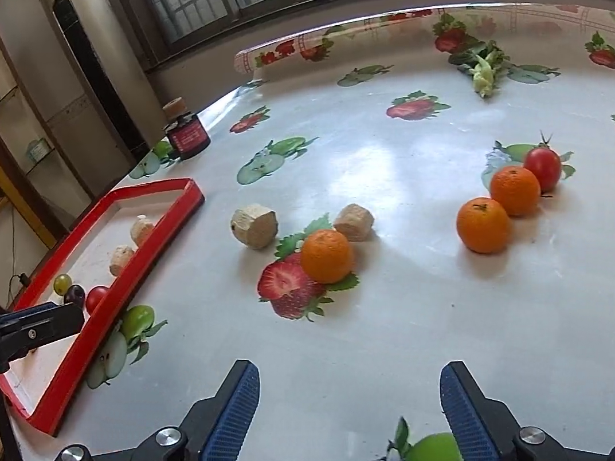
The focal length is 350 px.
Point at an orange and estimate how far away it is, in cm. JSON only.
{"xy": [483, 225], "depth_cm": 19.7}
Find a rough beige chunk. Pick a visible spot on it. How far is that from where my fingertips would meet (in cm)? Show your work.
Where the fingertips would meet: at (350, 372), depth ≈ 12.9 cm
Rough beige chunk: at (254, 225), depth ≈ 25.1 cm
Forward = object depth - fingertip depth = 25.1 - 12.9 = 12.2 cm
Right of the fingertips ≈ -7.0 cm
Down from the fingertips ≈ -7.3 cm
Total distance = √(forward² + right² + down²) = √(12.2² + (-7.0)² + (-7.3)²) = 15.8 cm
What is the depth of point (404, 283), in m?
0.215
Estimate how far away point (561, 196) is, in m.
0.225
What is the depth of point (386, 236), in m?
0.245
